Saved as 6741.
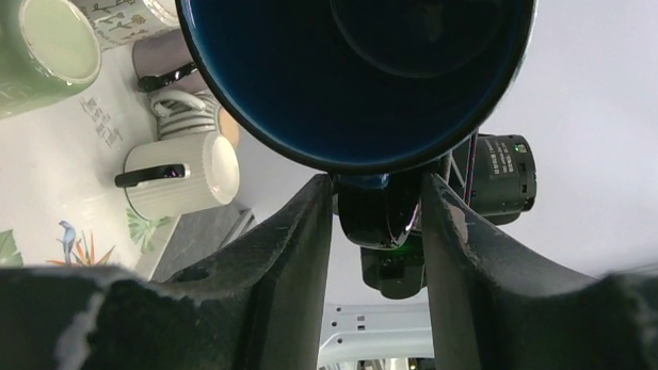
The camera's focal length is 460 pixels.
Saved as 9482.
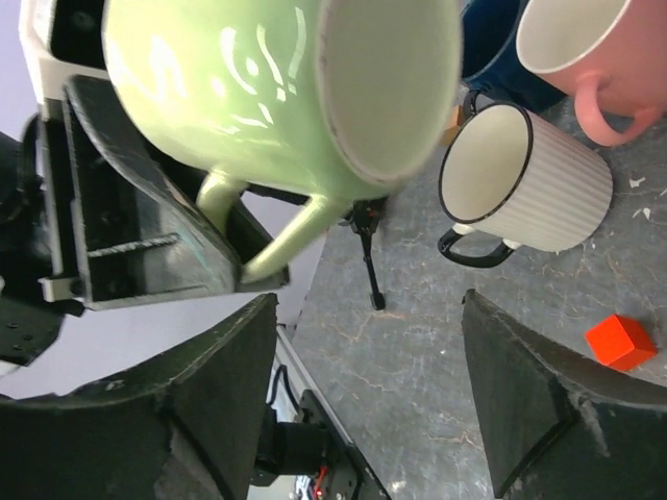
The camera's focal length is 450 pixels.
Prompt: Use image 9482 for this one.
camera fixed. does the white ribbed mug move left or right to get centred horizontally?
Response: left

